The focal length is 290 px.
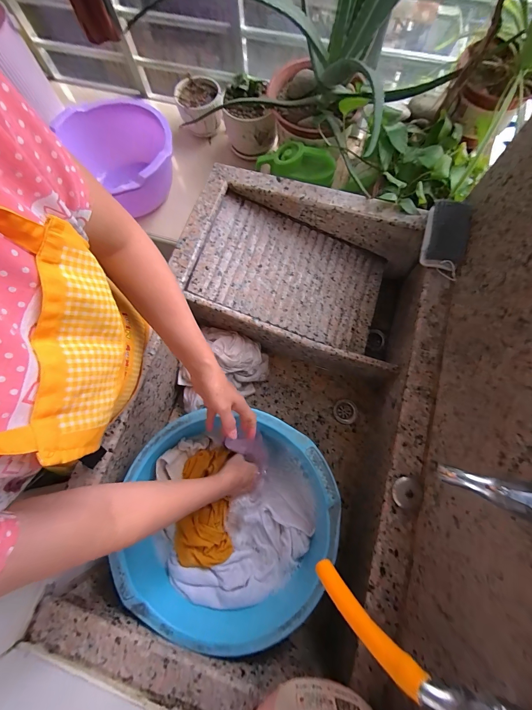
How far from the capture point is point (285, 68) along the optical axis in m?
0.764

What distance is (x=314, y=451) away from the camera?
0.518 m

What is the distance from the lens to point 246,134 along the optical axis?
33.37 inches

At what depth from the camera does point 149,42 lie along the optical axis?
884 millimetres

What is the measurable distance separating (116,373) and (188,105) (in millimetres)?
1008

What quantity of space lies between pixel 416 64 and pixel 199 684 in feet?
4.328

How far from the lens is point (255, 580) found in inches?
21.14

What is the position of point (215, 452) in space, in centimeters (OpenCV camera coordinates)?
(-10.2, 19.6, 58.6)

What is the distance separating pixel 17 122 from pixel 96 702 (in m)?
0.630

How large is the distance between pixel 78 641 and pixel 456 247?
880mm

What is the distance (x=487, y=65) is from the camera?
623 mm

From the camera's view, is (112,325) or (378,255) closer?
(112,325)

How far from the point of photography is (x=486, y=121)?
25.72 inches

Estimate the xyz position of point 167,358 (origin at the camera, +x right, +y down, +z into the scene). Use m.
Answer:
(-0.207, 0.008, 0.612)

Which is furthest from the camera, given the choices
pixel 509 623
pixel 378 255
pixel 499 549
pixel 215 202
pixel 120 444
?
pixel 378 255

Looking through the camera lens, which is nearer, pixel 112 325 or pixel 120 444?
pixel 112 325

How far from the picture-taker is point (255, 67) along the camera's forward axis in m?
0.861

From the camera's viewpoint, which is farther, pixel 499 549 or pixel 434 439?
pixel 434 439

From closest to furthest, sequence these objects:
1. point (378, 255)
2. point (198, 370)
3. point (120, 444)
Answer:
point (198, 370) → point (120, 444) → point (378, 255)

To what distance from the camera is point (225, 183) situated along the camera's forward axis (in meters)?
0.634

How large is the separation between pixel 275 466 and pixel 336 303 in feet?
1.246

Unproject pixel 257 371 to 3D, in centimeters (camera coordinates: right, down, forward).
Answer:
(-1.9, 4.0, 69.6)

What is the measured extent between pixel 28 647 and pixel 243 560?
0.325 m
